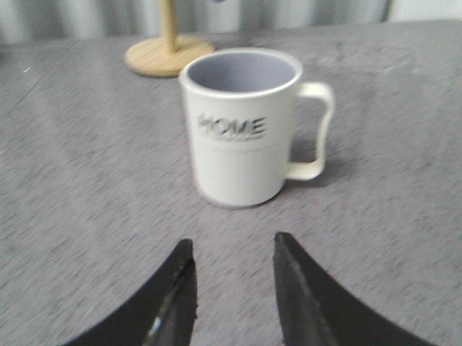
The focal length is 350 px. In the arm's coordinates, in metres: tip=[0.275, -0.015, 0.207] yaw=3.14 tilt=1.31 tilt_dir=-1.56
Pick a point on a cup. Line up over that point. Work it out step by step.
Cup: at (242, 126)
Going straight down, the gripper lands: below the image
Gap right in the image ≈ 0.004 m
Gap up in the image ≈ 0.127 m
Image right, in the arm's axes = (cos(yaw), sin(yaw)) = (cos(3.14), sin(3.14)) = (-1.000, 0.002)
Image up, in the arm's axes = (-sin(yaw), cos(yaw)) = (-0.002, -1.000)
Move = gap right × image right + gap up × image up = 0.004 × (-1.000, 0.002) + 0.127 × (-0.002, -1.000) = (-0.004, -0.127) m
New position = tip + move = (0.275, -0.015) + (-0.004, -0.127) = (0.271, -0.142) m
Length of the move = √((-0.004)² + (-0.127)²) = 0.127 m
Lined up to begin with (within 0.02 m)? 0.127 ≥ 0.02, so no
